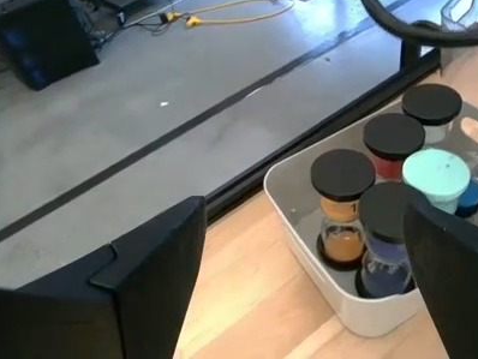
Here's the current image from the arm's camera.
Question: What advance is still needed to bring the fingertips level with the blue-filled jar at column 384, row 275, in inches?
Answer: 5.5 inches from the fingertips.

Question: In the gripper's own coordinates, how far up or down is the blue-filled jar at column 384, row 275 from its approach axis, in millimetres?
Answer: Move the gripper 132 millimetres down.

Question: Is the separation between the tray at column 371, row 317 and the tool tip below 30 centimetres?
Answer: yes

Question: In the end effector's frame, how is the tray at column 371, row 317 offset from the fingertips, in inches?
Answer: You'd move 2.3 inches to the right, 5.4 inches down and 4.1 inches forward.

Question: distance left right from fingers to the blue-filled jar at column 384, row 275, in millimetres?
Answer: 77 millimetres to the right, more or less.

